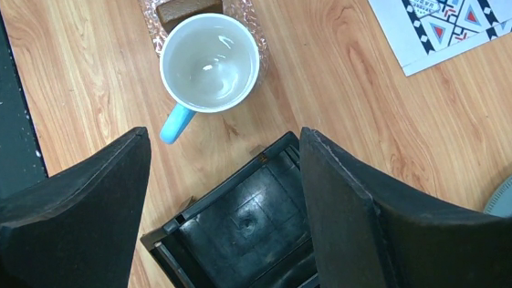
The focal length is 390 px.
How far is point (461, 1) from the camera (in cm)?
43.1
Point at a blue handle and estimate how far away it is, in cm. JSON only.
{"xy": [182, 115], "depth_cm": 32.5}
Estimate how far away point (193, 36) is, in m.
0.341
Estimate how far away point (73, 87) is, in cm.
43.2
